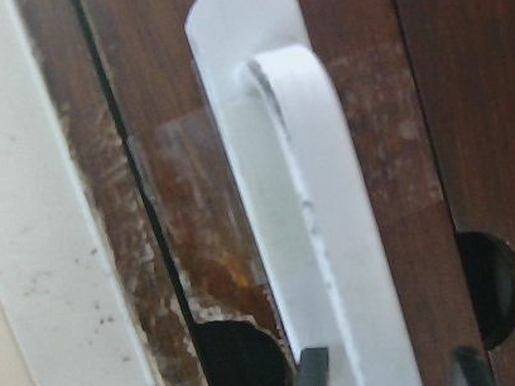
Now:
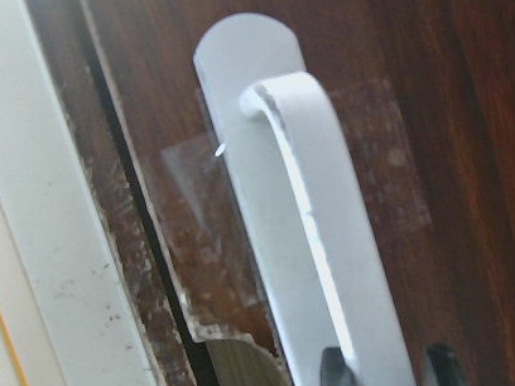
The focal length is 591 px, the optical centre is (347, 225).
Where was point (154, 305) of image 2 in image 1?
[158, 307]
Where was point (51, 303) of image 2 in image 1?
[19, 302]
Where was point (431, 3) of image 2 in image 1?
out of view
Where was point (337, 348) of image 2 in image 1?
moved
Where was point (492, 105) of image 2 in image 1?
out of view
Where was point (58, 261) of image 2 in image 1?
[27, 246]
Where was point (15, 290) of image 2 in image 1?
out of view
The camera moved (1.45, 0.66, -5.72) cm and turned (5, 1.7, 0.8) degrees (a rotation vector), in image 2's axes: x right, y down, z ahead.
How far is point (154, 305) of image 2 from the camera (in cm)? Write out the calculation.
Match in image 1: (158, 307)
Lens distortion: small
Without the rotation = (158, 307) rotated by (-5, -1.7, -0.8) degrees = (137, 364)
Parallax in y = 364 - 305 = 59 px
Pixels from centre = 364 - 225 = 139 px
Depth = (focal length * move down - pixels from centre * move ahead) / parallax = (591 * 0.66 - 139 * (-5.72)) / 59 = (390.06 - (-795.08)) / 59 = 1185.14 / 59 = 20.1 cm
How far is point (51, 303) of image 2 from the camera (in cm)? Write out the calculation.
Match in image 1: (19, 302)
Lens distortion: small
Without the rotation = (19, 302) rotated by (-5, -1.7, -0.8) degrees = (-8, 362)
Parallax in x = -8 - 51 = -59 px
Pixels from centre = -8 - 347 = -355 px
Depth = (focal length * move right - pixels from centre * move ahead) / parallax = (591 * 1.45 - (-355) * (-5.72)) / (-59) = (856.95 - 2030.6) / (-59) = -1173.65 / (-59) = 19.9 cm
